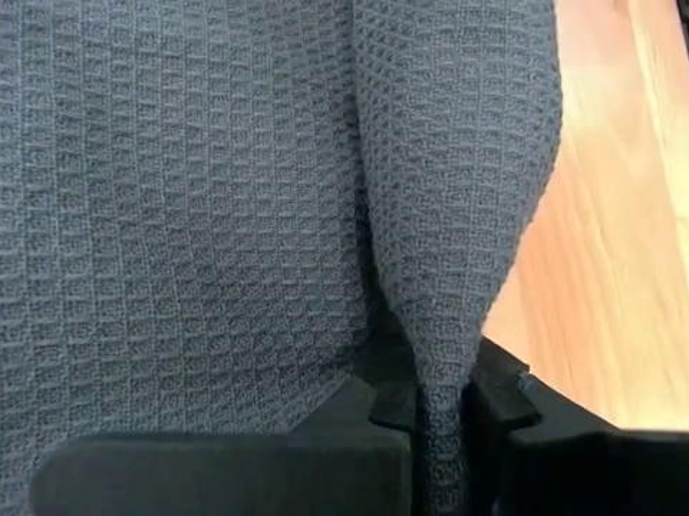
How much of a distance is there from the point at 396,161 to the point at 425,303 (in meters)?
0.030

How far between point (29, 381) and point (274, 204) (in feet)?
0.203

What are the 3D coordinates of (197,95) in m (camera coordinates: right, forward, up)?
(-0.035, 0.115, 0.039)

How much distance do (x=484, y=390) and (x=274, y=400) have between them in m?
0.060

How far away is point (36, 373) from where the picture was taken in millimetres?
92

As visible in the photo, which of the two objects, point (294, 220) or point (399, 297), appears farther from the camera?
point (294, 220)

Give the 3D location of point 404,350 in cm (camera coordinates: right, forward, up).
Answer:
(1.1, 8.3, -1.7)

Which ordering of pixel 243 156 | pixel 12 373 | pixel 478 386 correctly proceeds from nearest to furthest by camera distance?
pixel 478 386 < pixel 12 373 < pixel 243 156

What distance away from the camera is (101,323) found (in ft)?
0.321

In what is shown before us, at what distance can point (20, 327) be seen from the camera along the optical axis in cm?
9.2

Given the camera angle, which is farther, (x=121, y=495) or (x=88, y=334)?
(x=88, y=334)

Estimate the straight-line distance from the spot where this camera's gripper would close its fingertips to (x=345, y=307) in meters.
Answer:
0.024

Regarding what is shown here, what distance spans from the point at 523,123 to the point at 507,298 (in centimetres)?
7.5

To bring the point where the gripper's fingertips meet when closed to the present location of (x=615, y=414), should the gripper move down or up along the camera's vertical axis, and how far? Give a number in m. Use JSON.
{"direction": "down", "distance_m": 0.039}

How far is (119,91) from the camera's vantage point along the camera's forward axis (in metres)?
0.108

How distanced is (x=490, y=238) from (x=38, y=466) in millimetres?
95

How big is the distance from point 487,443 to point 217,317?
6.7 cm

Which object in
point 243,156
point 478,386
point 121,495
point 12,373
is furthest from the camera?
point 243,156

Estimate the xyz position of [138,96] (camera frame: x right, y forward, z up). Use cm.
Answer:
(-4.7, 11.0, 3.7)

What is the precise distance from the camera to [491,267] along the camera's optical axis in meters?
0.088

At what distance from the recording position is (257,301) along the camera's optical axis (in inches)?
4.45

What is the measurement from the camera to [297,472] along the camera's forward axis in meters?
0.035

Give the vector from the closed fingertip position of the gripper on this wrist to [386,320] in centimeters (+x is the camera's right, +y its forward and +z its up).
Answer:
(-0.7, 1.8, 0.3)

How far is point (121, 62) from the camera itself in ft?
0.360

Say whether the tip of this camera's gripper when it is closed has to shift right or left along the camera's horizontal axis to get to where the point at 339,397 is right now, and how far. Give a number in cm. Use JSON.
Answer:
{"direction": "left", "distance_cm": 2.0}

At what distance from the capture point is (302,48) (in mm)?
132
